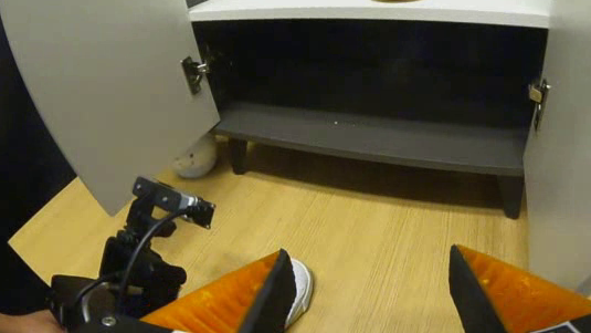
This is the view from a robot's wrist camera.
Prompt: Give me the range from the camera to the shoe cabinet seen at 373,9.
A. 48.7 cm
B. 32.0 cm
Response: B

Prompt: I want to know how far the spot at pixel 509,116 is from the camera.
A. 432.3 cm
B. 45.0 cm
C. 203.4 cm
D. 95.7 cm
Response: B

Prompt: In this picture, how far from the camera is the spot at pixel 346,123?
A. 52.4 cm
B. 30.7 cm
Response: A

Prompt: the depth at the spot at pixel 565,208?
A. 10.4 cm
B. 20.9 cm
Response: B

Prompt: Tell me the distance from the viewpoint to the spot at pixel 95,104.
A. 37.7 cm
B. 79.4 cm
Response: A

